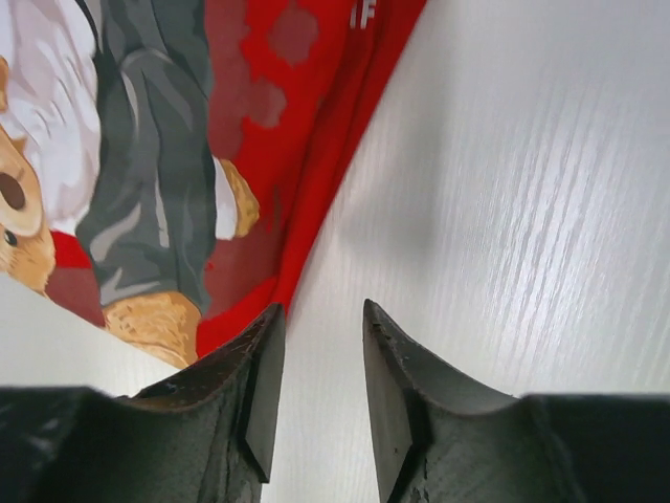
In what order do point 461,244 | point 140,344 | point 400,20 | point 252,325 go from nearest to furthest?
point 252,325 → point 400,20 → point 461,244 → point 140,344

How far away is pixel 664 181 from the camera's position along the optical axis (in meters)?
0.143

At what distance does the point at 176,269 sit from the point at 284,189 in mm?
63

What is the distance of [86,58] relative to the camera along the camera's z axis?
153 mm

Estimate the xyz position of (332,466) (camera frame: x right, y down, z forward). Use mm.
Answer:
(-1, 122, 234)

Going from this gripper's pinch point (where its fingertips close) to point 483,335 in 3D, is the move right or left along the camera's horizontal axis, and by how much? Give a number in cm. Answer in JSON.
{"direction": "right", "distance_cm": 6.9}

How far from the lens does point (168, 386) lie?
75 mm

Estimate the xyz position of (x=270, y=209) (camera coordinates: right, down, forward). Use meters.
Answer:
(-0.027, -0.019, 0.172)

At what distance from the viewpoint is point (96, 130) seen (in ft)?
0.524

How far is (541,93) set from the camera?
14.5 centimetres

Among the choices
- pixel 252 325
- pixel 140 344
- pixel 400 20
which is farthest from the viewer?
pixel 140 344

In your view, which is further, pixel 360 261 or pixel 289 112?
pixel 360 261

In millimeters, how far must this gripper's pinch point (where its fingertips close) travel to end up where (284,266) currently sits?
48

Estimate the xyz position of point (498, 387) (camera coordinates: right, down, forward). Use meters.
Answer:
(0.075, 0.061, 0.187)

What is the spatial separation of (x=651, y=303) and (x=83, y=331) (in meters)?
0.298

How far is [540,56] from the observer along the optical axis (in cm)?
14.1

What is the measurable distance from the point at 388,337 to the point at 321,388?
0.122 m

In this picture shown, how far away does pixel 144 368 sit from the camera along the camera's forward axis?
0.250 m

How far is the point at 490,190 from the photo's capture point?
0.160 metres

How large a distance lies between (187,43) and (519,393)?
198 millimetres

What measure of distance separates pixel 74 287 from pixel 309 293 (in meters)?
0.114

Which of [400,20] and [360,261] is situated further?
[360,261]

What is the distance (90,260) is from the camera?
18.5 cm

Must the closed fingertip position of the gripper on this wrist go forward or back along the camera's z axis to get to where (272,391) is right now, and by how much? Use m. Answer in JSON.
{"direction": "back", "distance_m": 0.030}

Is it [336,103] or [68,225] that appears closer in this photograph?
[336,103]

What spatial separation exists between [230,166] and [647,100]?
149 mm

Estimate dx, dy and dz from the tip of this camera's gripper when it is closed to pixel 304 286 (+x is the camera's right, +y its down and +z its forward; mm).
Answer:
(-11, -5, 50)
